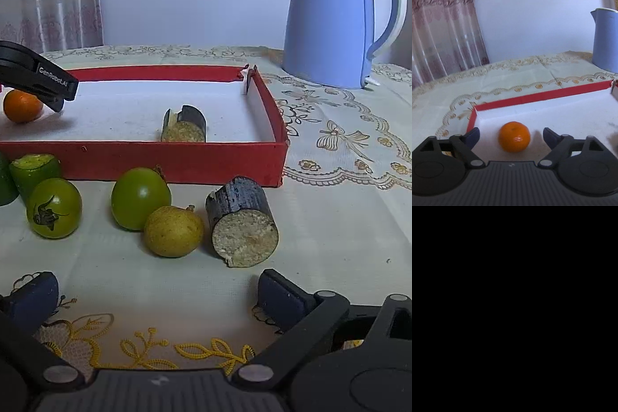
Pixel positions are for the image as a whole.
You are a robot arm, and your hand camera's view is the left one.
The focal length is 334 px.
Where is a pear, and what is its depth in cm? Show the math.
Position in the image: (172, 230)
Edge pixels: (142, 231), (204, 231)
Span in the image = 204 - 142 = 62 px
Real span ≈ 3.2 cm
Distance = focal length · real span / span in the image = 334 · 3.2 / 62 = 17.2 cm
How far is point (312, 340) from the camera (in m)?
0.065
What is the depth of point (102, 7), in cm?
125.4
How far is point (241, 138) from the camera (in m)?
0.288
